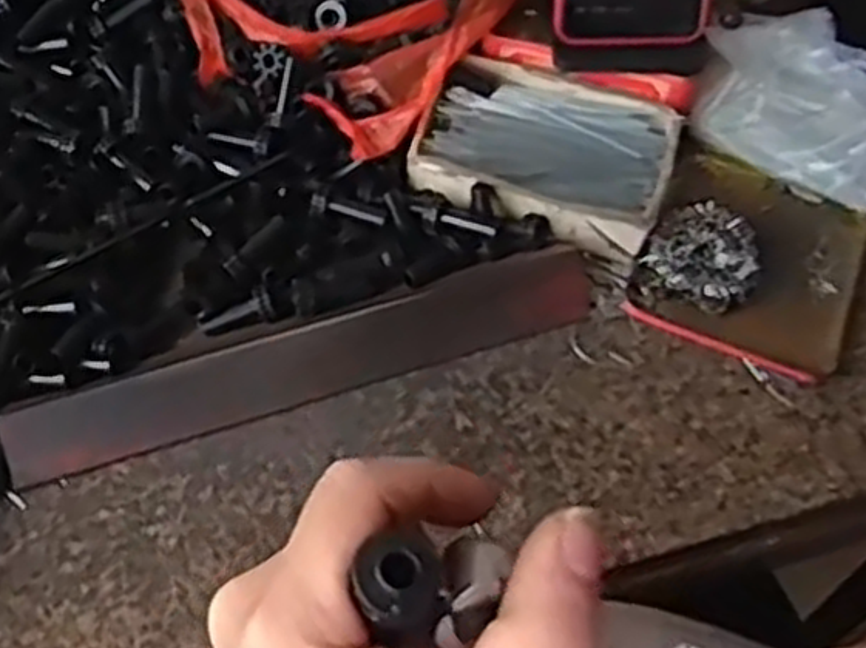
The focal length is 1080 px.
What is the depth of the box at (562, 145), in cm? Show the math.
Opposite edges: (430, 115), (666, 193)
Real size ≈ 13.0 cm
Size in the image = √((666 - 430)² + (193 - 115)²) = 249 px
Depth = focal length · real size / size in the image = 1080 · 13.0 / 249 = 56.4 cm
